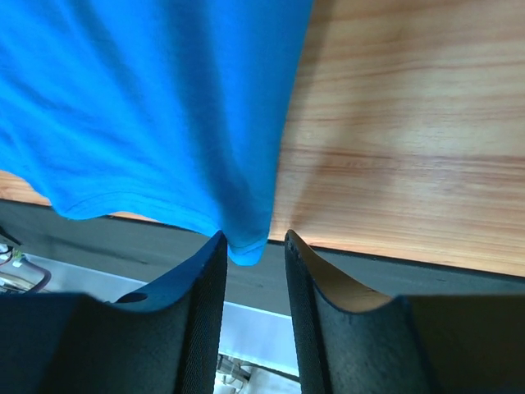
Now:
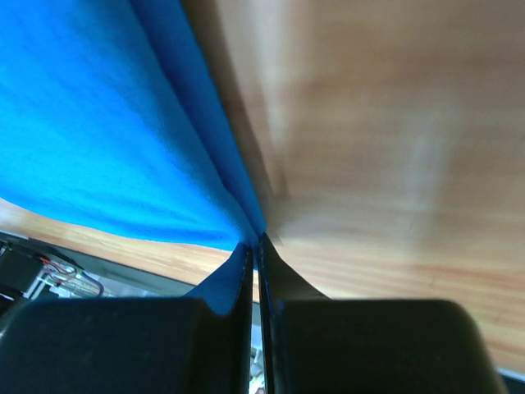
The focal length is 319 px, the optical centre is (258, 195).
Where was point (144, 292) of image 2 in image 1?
[115, 279]
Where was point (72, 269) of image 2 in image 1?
[4, 248]
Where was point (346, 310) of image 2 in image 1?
on the gripper
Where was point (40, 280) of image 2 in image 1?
out of view
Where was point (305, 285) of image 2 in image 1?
on the gripper
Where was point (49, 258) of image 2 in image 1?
out of view
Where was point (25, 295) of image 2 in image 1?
out of view
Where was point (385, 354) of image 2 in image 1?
on the gripper
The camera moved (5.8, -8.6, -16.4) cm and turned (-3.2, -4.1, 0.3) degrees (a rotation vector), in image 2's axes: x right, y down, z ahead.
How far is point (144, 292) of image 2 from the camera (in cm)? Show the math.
In image 1: (115, 279)
Lens distortion: small
Corrected for the turn = (115, 279) rotated by (3.2, 4.1, -0.3) degrees = (144, 259)
Disparity in y = 259 - 292 = -33 px
Pixels from centre = 259 - 195 = 64 px
Depth = (focal length × move down - pixels from centre × move ahead) / disparity = (319 × (-8.6) - 64 × (-16.4)) / (-33) = (-2743.4 - (-1049.6)) / (-33) = -1693.8 / (-33) = 51.3 cm
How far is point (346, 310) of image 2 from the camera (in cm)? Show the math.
In image 1: it moves with the camera, so can't triangulate
Estimated depth ≈ 3.3 cm
